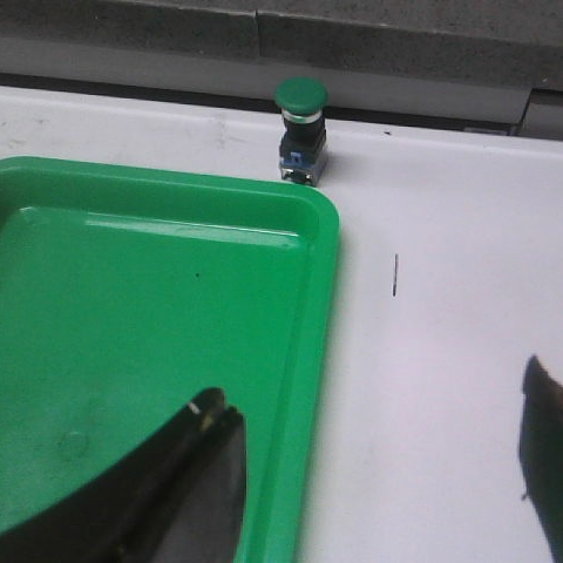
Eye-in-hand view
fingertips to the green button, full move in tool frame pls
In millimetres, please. Left by 52 mm, then up by 40 mm, then forward by 334 mm
